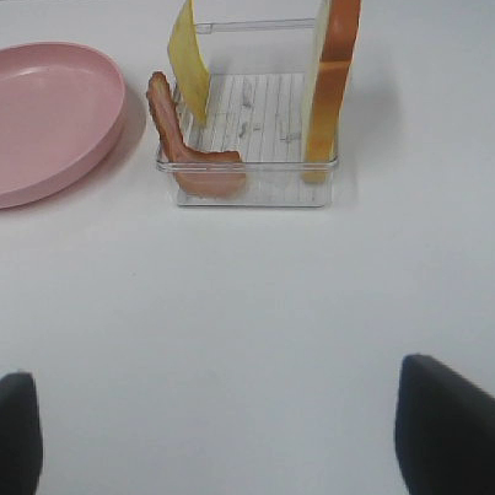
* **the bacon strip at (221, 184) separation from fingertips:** 0.357 meters
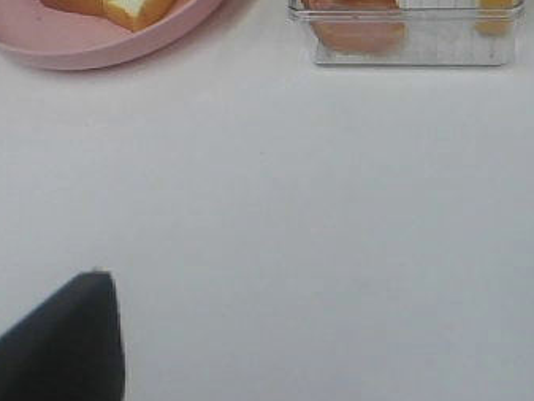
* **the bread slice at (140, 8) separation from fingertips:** 0.424 meters
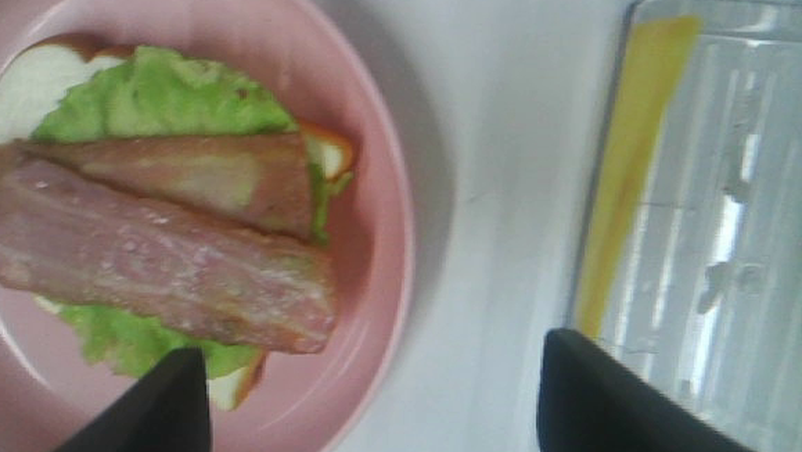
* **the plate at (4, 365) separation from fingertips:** 0.224 meters
